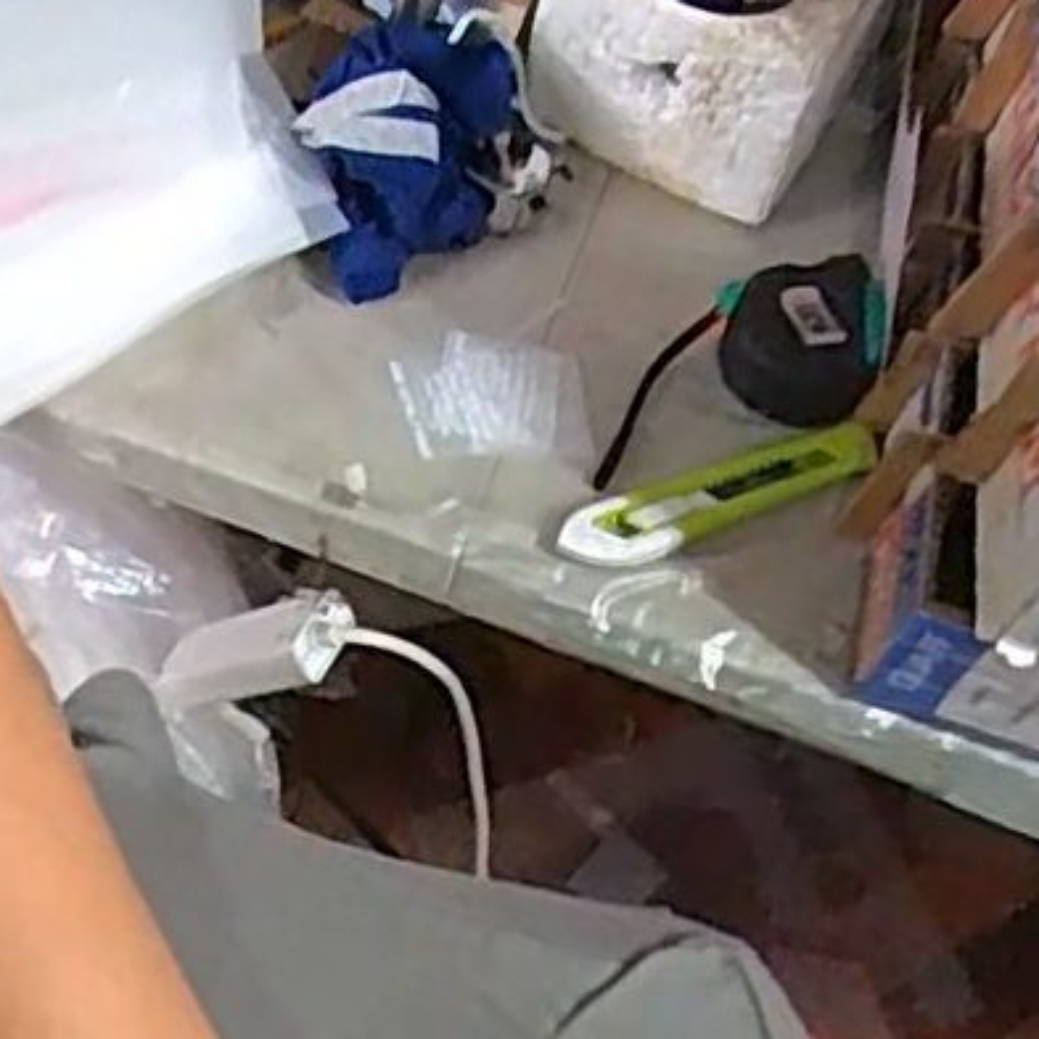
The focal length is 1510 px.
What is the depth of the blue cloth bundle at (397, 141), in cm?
74.4
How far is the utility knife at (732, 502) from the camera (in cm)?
66.4
